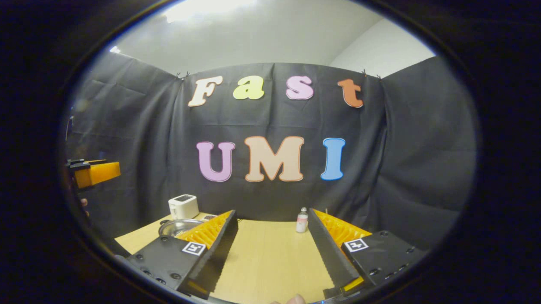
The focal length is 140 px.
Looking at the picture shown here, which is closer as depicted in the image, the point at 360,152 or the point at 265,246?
the point at 265,246

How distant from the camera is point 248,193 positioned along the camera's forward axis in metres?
0.857

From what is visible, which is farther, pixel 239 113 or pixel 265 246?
pixel 239 113

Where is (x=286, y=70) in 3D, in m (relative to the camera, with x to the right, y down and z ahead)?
(0.120, -0.709, 0.887)

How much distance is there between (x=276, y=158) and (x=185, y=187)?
719 millimetres

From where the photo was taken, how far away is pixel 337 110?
84.7 centimetres

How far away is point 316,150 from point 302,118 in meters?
0.249

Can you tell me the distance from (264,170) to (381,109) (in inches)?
42.91

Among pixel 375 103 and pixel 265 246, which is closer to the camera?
pixel 265 246

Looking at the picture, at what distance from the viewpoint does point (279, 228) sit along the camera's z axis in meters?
0.736

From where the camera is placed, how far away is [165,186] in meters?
0.790

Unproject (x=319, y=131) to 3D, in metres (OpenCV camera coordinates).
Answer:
(0.319, -0.150, 0.846)

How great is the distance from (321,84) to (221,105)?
742 millimetres

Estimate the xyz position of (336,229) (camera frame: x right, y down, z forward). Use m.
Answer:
(0.058, 0.077, 0.093)

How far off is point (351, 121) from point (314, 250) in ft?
3.061

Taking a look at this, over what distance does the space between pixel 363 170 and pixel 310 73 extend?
910mm

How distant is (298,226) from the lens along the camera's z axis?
0.688m

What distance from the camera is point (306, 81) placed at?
2.875 feet

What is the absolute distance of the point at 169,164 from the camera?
872mm

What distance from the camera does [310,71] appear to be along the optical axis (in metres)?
0.879

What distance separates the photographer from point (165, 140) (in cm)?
84.6
